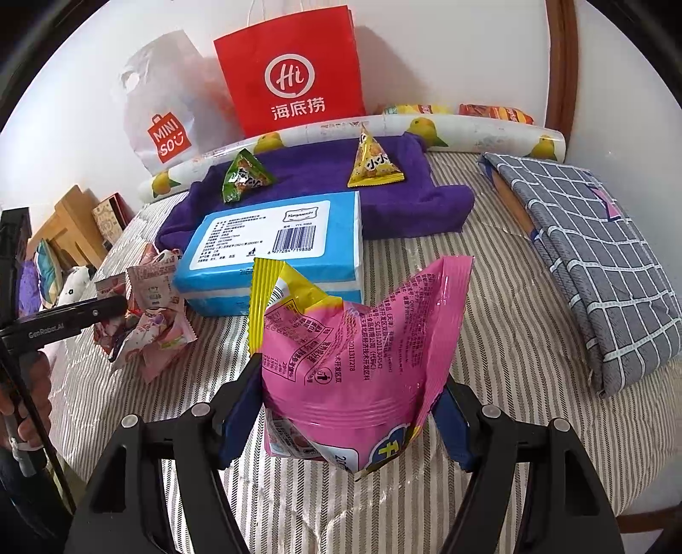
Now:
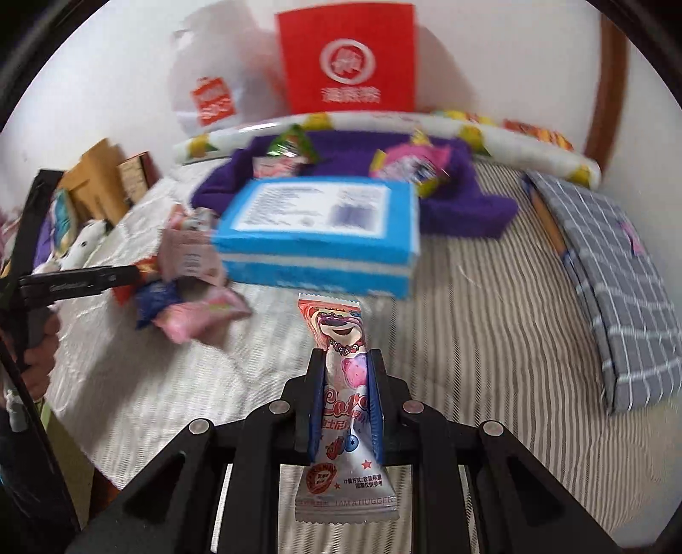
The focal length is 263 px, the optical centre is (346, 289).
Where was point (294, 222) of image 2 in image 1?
[241, 254]
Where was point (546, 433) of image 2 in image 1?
hidden
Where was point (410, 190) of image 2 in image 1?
[355, 200]
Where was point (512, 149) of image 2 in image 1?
[467, 135]
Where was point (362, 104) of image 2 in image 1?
[310, 115]
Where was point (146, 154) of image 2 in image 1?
[116, 195]
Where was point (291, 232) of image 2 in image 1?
[239, 264]
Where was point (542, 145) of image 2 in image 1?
[499, 125]
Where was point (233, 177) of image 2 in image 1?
[190, 213]
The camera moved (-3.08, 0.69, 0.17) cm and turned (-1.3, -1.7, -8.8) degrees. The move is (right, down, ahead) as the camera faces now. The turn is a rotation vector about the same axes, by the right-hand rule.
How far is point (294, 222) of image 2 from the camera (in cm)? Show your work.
Same point in image 1: (241, 254)
Lens distortion: too large to triangulate
Depth by eye ≈ 18.7 cm
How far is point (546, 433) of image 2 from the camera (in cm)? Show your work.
Same point in image 1: hidden, so can't triangulate
Depth by eye ≈ 13.0 cm
